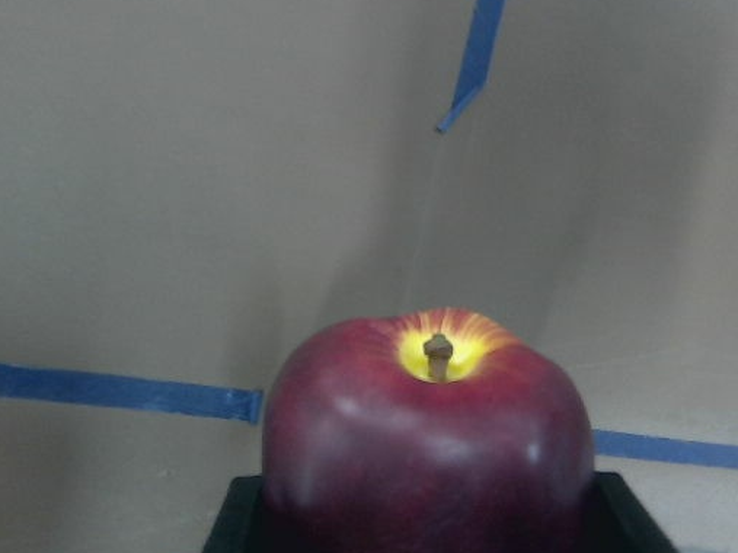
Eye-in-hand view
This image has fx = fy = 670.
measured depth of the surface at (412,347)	0.173 m.
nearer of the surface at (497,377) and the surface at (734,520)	The surface at (497,377).
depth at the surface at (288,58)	0.203 m.
